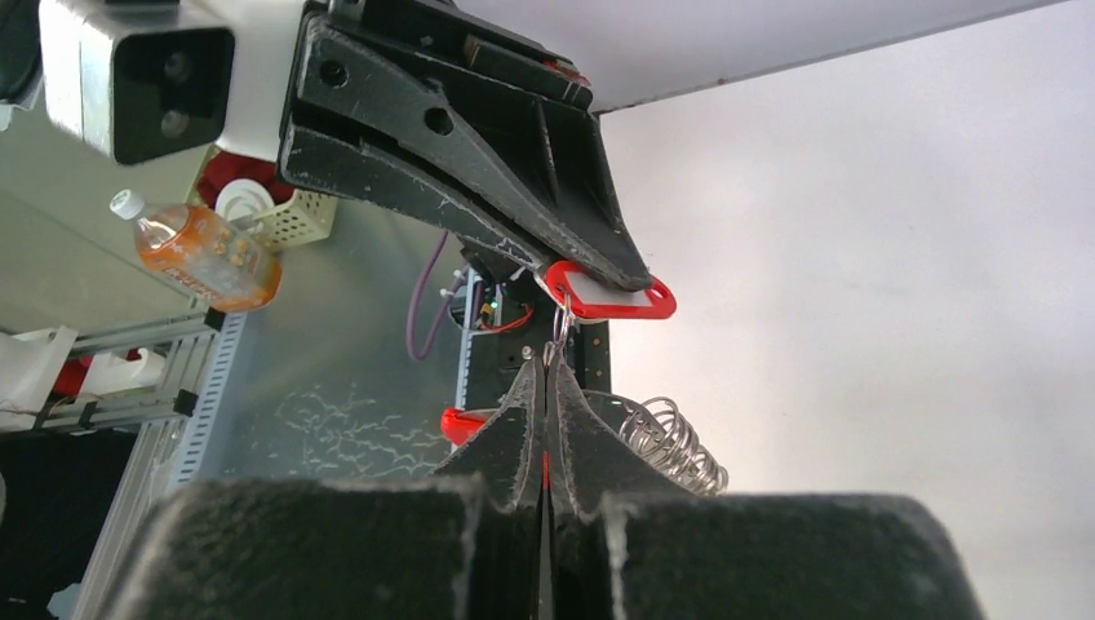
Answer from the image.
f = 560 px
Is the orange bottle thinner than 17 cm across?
yes

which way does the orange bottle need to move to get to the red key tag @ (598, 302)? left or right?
right

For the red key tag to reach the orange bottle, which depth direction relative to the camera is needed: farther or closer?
farther

